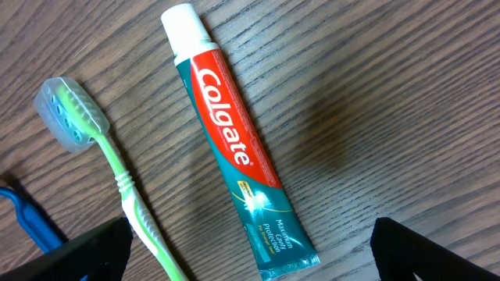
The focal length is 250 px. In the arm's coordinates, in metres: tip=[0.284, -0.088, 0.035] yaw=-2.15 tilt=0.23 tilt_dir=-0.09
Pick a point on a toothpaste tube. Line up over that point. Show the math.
Toothpaste tube: at (238, 148)
Going straight down, the gripper lands at: (254, 197)
Offset right in the image ≈ -0.008 m
Offset up in the image ≈ 0.025 m
Image right, in the arm's axes = (cos(yaw), sin(yaw)) = (cos(-2.15), sin(-2.15)) = (-0.547, -0.837)
Image up, in the arm's axes = (-sin(yaw), cos(yaw)) = (0.837, -0.547)
Move = offset right * image right + offset up * image up = -0.008 * (-0.547, -0.837) + 0.025 * (0.837, -0.547) = (0.025, -0.007) m
Target = tip + move = (0.284, -0.088) + (0.025, -0.007) = (0.309, -0.095) m
Length of the move = sqrt(0.025^2 + (-0.007)^2) = 0.026 m
Lined up to begin with (within 0.02 m)? 0.026 >= 0.02, so no
